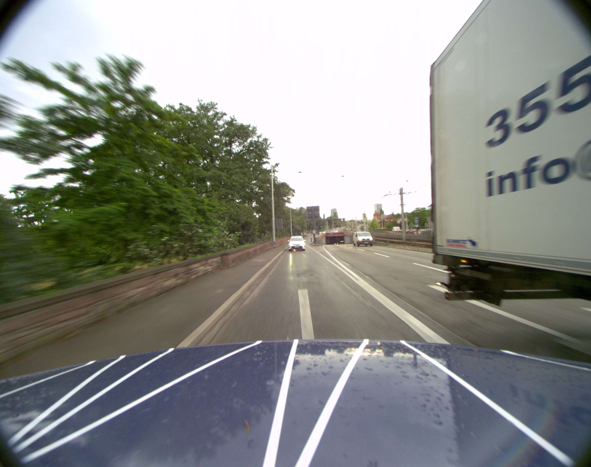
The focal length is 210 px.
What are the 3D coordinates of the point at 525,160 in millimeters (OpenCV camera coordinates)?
(2041, -676, 1854)

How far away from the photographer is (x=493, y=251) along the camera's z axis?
2.22 meters

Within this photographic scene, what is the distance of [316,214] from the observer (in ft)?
157

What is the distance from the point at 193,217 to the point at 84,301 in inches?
266

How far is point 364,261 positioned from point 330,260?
221 centimetres

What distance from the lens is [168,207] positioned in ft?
28.4

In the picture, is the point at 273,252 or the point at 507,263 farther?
the point at 273,252

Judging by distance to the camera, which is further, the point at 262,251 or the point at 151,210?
the point at 262,251

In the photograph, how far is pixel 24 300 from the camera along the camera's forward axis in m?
3.58

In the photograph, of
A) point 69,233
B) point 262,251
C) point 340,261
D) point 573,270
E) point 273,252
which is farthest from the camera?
point 273,252

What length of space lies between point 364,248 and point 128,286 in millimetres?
18492

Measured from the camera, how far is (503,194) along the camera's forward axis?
2.05 metres

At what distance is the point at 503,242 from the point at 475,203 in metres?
0.52

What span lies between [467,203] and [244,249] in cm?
1238

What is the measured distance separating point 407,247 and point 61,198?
1206 cm

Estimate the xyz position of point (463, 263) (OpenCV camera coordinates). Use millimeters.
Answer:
(2058, 334, 2561)

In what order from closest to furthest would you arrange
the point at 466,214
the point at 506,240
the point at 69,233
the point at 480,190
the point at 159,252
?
the point at 506,240
the point at 480,190
the point at 466,214
the point at 69,233
the point at 159,252

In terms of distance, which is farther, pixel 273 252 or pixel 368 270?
pixel 273 252

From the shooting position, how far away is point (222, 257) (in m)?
9.93

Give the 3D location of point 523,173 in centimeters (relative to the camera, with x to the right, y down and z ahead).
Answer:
(205, -56, 187)

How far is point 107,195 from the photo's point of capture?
875 cm

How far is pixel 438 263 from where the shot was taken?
3423 mm

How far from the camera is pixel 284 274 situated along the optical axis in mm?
8972
